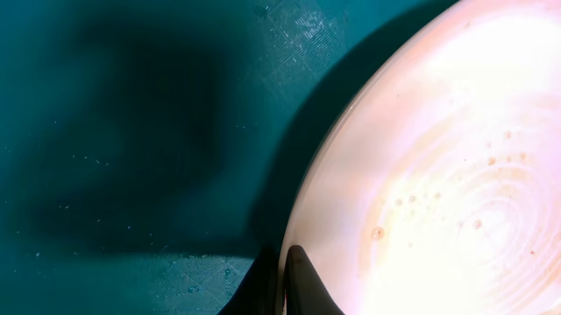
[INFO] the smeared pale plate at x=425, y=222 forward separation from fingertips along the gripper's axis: 1.3 cm
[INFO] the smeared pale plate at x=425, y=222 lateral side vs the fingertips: right
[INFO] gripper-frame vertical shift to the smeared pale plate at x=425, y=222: 0.5 cm up
